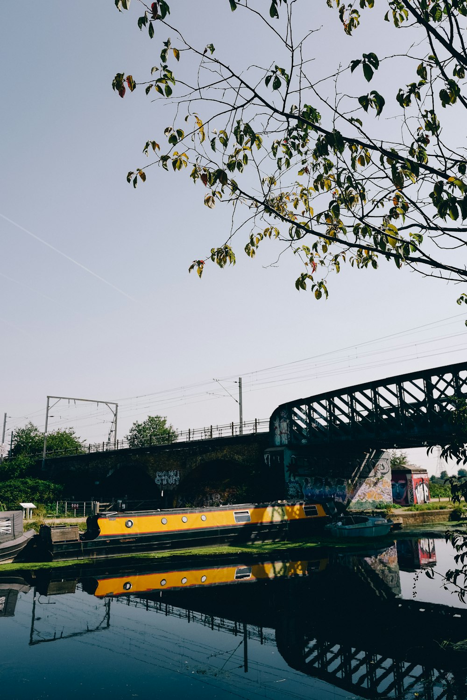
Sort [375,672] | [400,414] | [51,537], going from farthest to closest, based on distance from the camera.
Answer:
[400,414] → [51,537] → [375,672]

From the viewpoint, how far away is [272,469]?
1277 inches

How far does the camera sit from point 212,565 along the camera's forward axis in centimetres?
2056

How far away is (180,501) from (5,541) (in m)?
20.5

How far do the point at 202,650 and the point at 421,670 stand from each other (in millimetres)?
4196

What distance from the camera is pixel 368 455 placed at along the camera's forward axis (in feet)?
113

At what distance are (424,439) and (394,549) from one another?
22.9ft

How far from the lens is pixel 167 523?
2348cm

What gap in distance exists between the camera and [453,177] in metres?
4.47

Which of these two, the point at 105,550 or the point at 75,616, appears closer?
the point at 75,616

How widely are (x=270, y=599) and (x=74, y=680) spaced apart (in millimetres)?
6641

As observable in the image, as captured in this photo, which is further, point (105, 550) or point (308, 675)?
point (105, 550)

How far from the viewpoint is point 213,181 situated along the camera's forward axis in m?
5.42

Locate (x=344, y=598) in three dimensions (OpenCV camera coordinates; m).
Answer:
(3.06, 6.82, 13.91)

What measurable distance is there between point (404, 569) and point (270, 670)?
11.3m

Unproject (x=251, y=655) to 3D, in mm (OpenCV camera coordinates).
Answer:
(358, 5929, 9836)

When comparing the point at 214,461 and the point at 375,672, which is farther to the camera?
the point at 214,461

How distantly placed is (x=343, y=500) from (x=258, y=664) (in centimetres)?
2419

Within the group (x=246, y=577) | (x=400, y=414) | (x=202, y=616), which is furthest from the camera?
(x=400, y=414)

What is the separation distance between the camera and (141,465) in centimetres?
4256

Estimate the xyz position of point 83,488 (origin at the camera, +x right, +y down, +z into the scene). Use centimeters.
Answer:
(-1520, 1407, 5134)

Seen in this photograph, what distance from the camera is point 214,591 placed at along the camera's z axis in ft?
50.8

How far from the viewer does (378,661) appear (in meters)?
9.07
